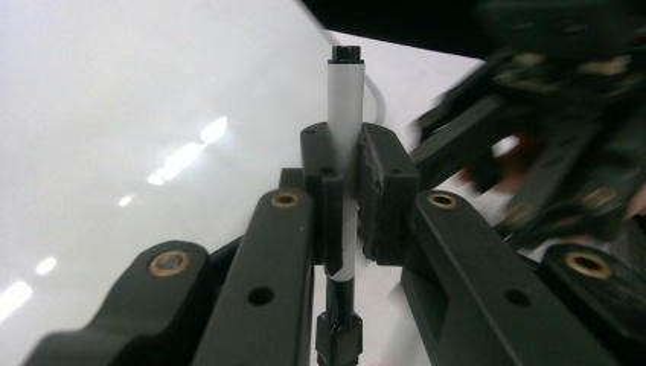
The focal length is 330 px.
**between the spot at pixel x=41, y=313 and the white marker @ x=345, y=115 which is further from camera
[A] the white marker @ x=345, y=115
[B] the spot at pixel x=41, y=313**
[B]

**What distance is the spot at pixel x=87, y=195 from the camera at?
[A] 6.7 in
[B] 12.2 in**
[A]

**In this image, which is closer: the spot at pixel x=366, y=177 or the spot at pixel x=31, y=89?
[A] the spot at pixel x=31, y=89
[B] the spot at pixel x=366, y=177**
[B]

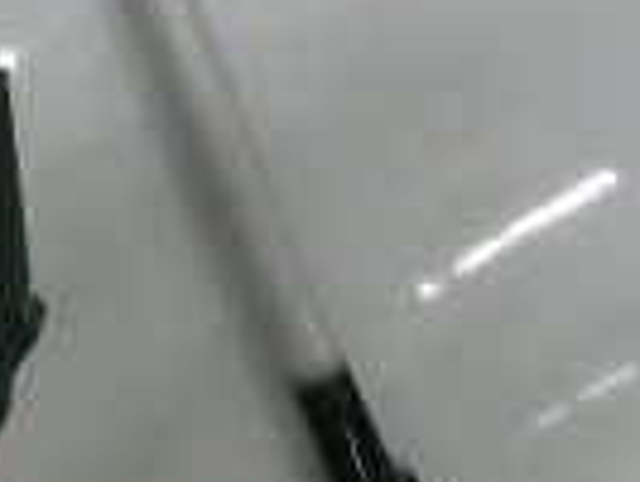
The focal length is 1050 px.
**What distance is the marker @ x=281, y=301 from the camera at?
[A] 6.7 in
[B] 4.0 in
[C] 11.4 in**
[A]

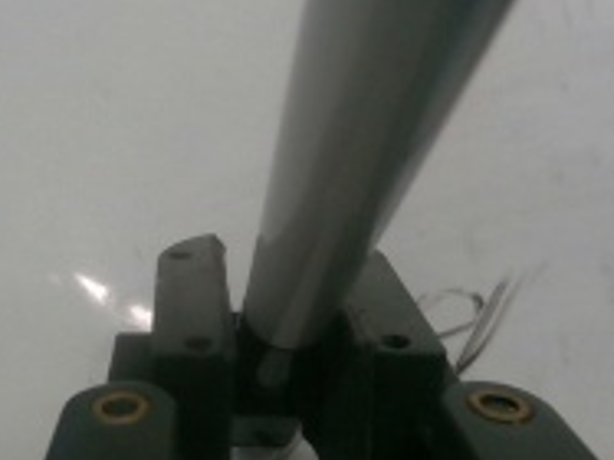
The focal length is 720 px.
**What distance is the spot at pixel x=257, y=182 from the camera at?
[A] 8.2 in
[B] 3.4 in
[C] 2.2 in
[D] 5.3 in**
[D]

